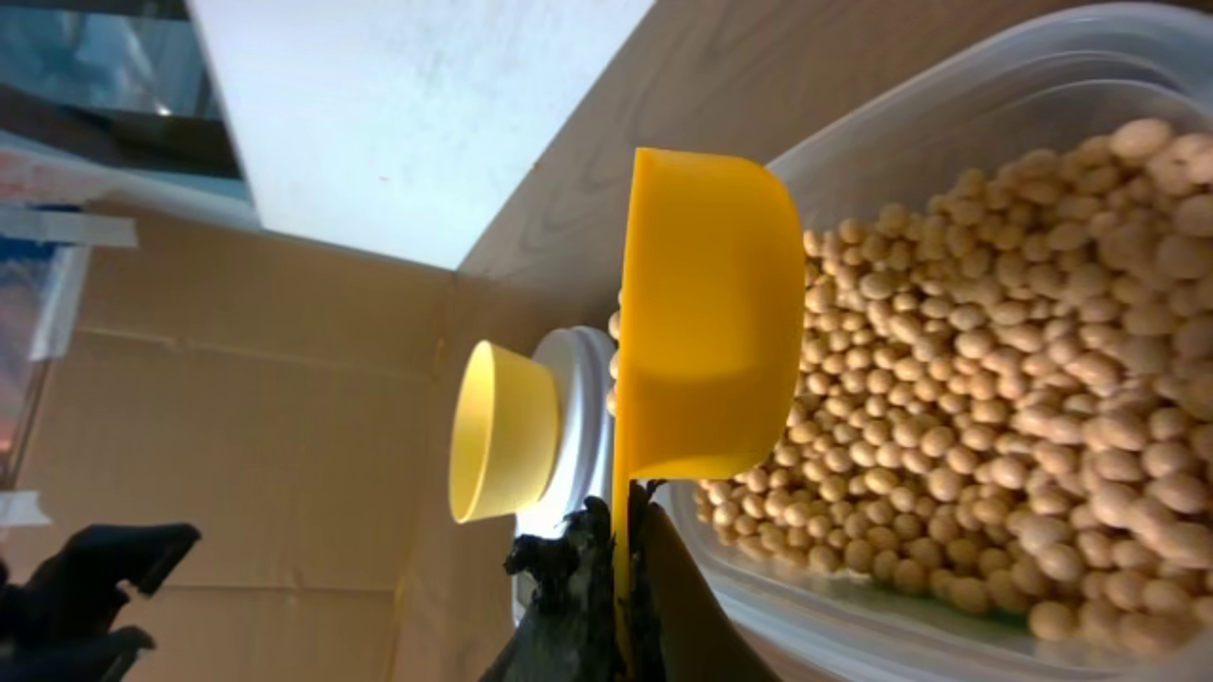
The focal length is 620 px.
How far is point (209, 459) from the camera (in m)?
1.017
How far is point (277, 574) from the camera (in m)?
1.032
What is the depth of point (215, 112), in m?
0.914
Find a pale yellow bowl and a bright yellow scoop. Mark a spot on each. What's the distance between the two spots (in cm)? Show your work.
Pale yellow bowl: pixel (506, 413), depth ≈ 36.0 cm
Bright yellow scoop: pixel (713, 256), depth ≈ 9.5 cm
Offset in the image plane ≈ 9.2 cm
Depth offset = 36.0 − 9.5 = 26.5 cm
Straight-line distance = √(offset in the image plane² + depth offset²) = √(9.2² + 26.5²) = 28.1 cm
